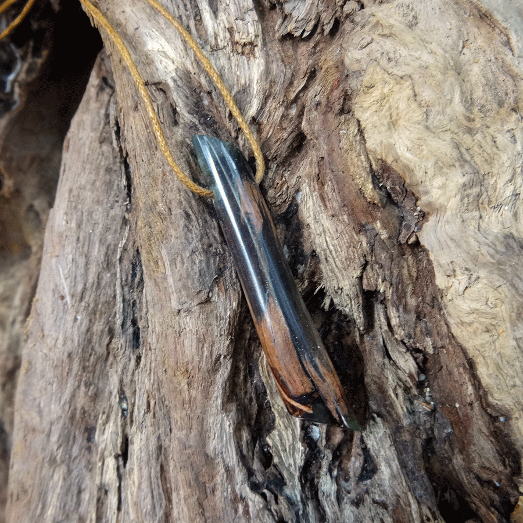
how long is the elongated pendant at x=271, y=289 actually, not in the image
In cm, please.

4.9

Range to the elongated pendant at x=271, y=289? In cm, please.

7.8

